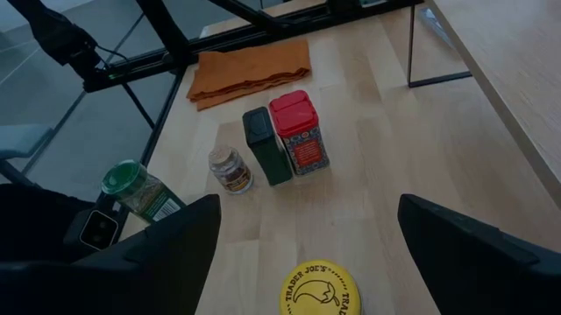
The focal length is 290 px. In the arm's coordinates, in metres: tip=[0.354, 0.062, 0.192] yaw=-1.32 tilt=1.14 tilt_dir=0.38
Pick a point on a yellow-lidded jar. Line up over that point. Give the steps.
Yellow-lidded jar: pixel (320, 287)
Where the gripper would land: (339, 284)
Offset right in the image ≈ -0.012 m
Offset up in the image ≈ -0.001 m
Image right, in the arm's axes = (cos(yaw), sin(yaw)) = (cos(-1.32), sin(-1.32)) = (0.248, -0.969)
Image up, in the arm's axes = (-sin(yaw), cos(yaw)) = (0.969, 0.248)
Move = offset right × image right + offset up × image up = -0.012 × (0.248, -0.969) + (-0.001) × (0.969, 0.248) = (-0.004, 0.011) m
Goal = tip + move = (0.354, 0.062) + (-0.004, 0.011) = (0.350, 0.073) m
Distance to move = √((-0.004)² + 0.011²) = 0.012 m
Lined up before moving (within 0.02 m)? 0.012 < 0.02, so yes
